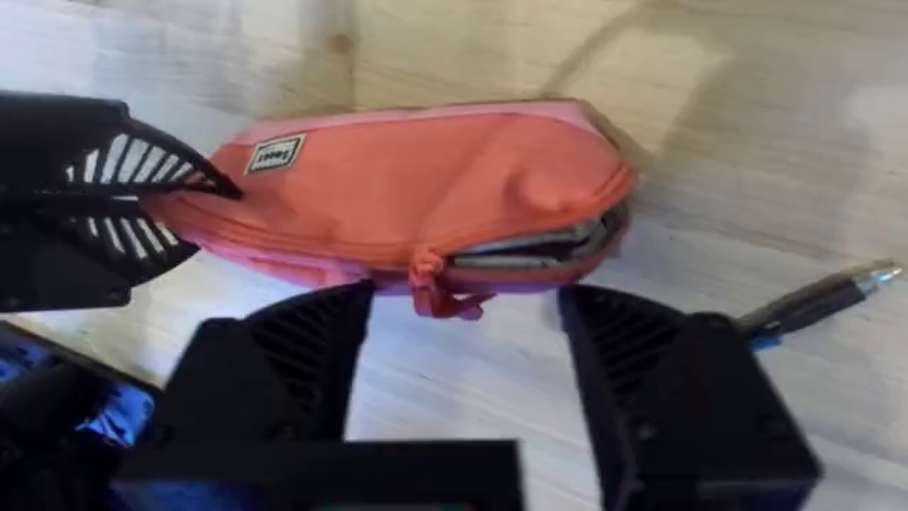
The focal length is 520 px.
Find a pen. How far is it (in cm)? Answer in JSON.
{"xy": [843, 290], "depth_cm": 22.8}
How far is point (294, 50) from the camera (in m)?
0.291
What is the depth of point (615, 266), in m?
0.269
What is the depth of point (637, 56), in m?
0.235
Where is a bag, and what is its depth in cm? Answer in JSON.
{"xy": [449, 200], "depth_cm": 21.6}
